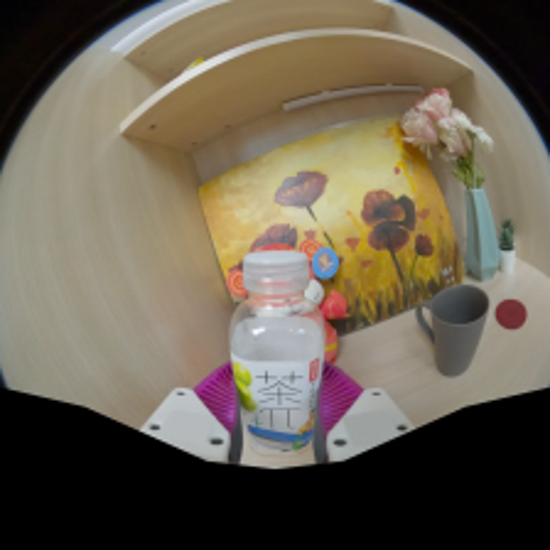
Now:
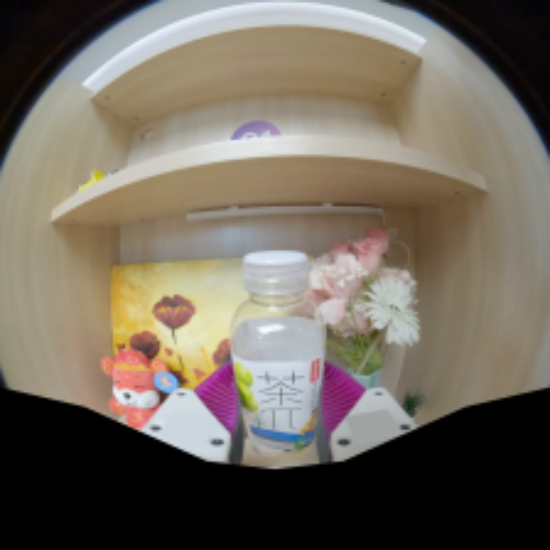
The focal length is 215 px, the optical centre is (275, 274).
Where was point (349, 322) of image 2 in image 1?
[454, 144]
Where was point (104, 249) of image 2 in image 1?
[184, 169]
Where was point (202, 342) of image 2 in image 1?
[346, 206]
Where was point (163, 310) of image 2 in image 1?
[289, 193]
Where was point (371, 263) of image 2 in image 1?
[448, 99]
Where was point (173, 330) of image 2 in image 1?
[308, 207]
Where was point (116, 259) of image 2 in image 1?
[199, 181]
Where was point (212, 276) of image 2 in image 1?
[330, 144]
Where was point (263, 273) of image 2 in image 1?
moved
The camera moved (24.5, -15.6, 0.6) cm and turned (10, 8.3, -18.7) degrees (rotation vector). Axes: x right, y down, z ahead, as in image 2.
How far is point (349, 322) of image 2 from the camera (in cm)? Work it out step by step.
Match in image 1: (454, 144)
Lens distortion: too large to triangulate
Depth: about 29.8 cm
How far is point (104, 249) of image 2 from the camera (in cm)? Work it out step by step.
Match in image 1: (184, 169)
Lens distortion: too large to triangulate
Depth: about 40.4 cm
